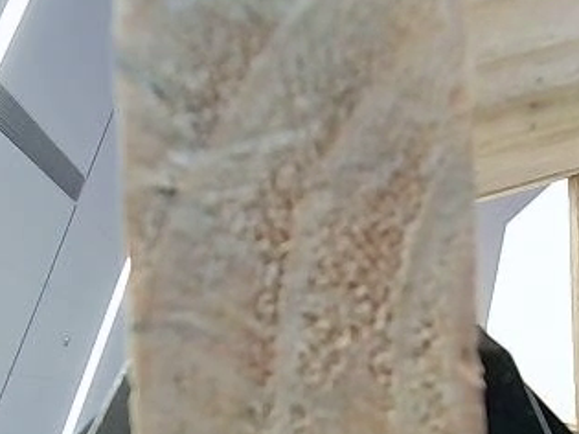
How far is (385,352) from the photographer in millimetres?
56

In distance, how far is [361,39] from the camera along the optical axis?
0.203 feet

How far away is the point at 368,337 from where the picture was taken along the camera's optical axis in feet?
0.184

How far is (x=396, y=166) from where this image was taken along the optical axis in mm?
59

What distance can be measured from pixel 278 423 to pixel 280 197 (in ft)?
0.077

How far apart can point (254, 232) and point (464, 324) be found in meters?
0.024

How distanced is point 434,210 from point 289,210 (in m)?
0.015

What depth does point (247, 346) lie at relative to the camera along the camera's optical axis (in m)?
0.057

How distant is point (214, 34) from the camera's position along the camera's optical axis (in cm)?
6.4

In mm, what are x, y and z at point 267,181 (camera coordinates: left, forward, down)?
(2, 60, -4)

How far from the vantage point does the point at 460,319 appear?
0.056 m

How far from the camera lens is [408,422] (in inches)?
2.15

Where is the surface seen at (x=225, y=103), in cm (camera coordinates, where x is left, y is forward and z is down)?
(0.7, 6.2, -1.2)

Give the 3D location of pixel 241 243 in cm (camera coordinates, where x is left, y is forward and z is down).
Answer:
(0.5, 5.9, 0.3)

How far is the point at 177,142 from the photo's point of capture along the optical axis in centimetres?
6.1
